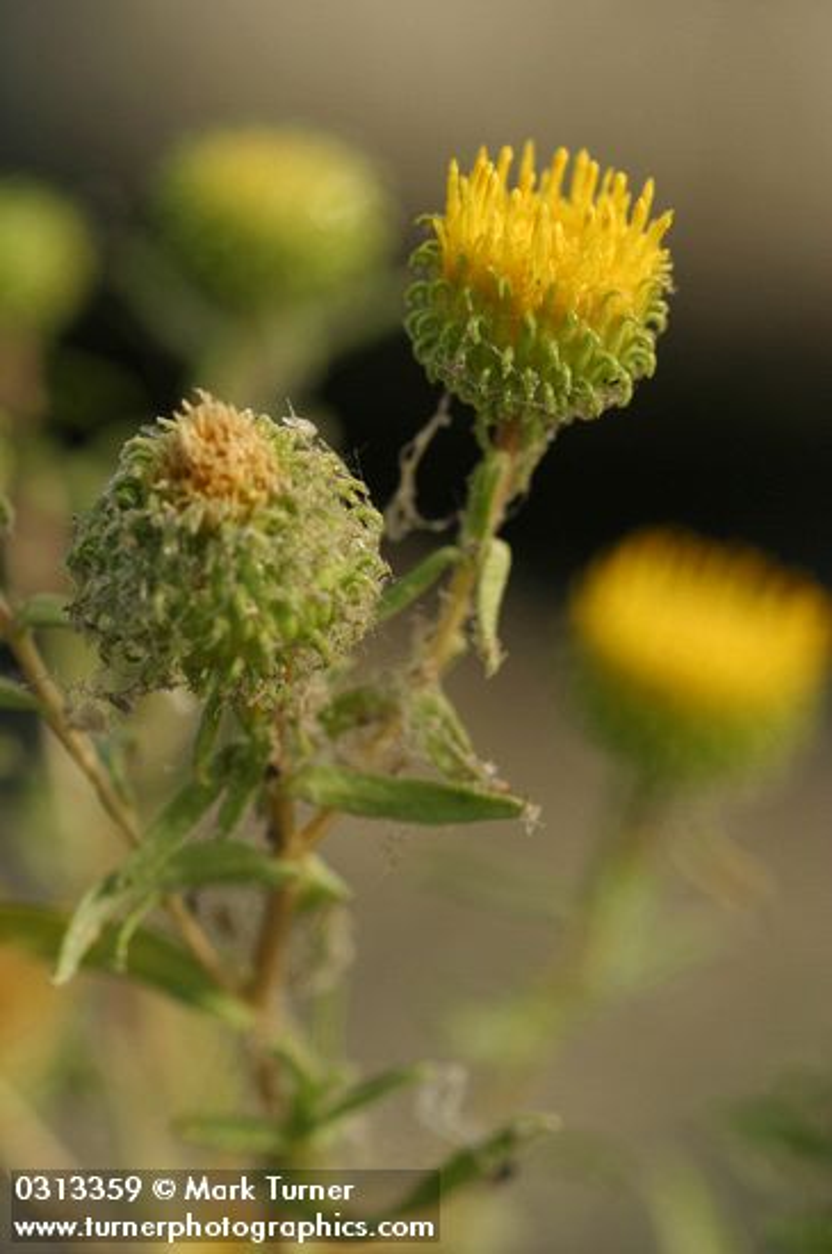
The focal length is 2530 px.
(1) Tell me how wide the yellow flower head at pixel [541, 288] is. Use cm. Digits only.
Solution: 1.4
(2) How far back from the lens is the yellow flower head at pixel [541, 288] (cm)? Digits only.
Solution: 13.6
